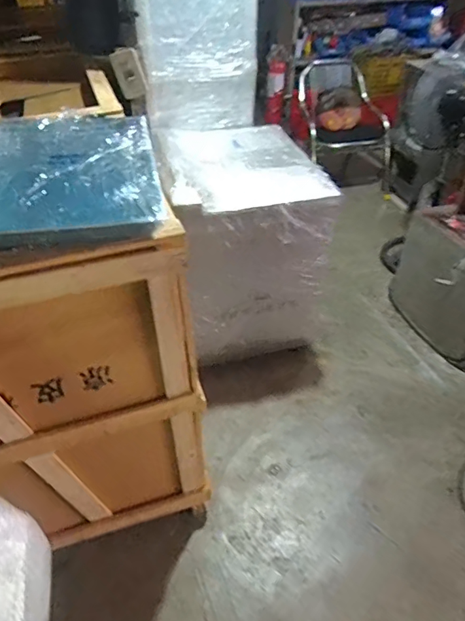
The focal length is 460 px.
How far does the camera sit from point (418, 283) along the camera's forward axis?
2021 millimetres

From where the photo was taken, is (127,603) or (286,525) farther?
(286,525)

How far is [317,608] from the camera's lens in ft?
4.497

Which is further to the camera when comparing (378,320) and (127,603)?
(378,320)

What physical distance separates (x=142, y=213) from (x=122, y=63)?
56.1 centimetres

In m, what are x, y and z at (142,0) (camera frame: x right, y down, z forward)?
(-0.314, -1.079, 1.523)

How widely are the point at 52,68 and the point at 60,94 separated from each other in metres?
0.115

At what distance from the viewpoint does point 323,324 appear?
2179mm

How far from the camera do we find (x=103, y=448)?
1.215 metres

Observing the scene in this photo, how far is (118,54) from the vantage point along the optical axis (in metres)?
1.125

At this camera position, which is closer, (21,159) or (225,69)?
(21,159)

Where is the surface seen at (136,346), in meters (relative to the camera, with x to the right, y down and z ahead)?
(-0.222, 0.080, 1.071)

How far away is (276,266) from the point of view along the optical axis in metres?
1.667

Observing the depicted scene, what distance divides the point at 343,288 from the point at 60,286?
172.3 cm

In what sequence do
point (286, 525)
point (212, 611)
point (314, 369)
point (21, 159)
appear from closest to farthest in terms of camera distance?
1. point (21, 159)
2. point (212, 611)
3. point (286, 525)
4. point (314, 369)

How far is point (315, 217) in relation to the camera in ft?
5.179

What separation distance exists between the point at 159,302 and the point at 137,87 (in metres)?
0.627

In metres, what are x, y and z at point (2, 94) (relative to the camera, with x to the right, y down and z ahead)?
(-0.937, -0.880, 1.800)

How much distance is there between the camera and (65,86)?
6.000 feet

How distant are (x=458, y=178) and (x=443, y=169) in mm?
90

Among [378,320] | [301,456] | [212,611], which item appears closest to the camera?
[212,611]

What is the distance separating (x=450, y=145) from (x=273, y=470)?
1.796m

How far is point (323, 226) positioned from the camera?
5.310ft
